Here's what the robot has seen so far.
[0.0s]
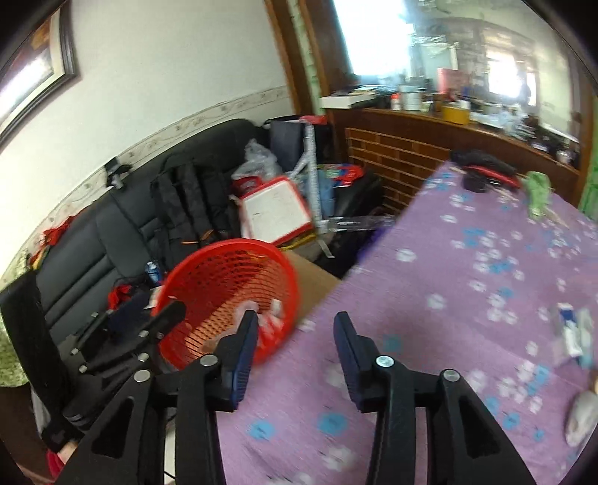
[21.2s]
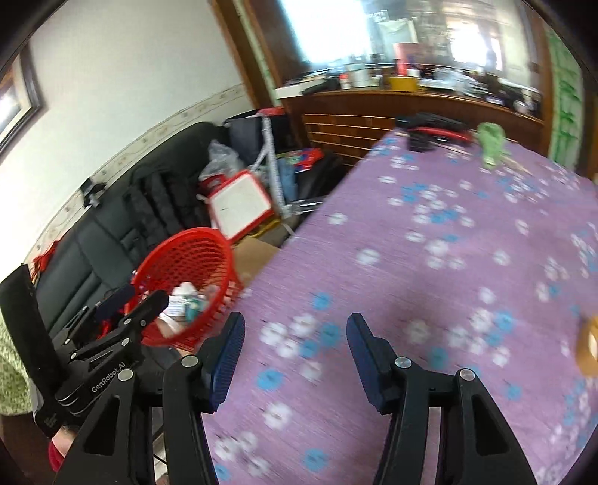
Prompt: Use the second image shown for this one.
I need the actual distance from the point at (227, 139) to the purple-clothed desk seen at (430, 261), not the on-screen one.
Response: ~117.1 cm

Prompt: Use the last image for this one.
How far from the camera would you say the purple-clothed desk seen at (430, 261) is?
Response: The purple-clothed desk seen at (430, 261) sits about 24.3 cm away.

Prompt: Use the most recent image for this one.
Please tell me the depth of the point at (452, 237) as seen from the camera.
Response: Its depth is about 25.4 cm.

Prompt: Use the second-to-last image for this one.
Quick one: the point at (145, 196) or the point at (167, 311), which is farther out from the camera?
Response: The point at (145, 196), by depth.

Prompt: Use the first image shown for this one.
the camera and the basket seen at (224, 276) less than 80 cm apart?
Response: Yes

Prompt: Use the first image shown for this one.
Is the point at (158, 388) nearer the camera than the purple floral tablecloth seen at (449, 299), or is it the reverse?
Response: The point at (158, 388) is closer.

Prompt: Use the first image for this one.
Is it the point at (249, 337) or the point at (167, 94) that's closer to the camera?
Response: Closer: the point at (249, 337)

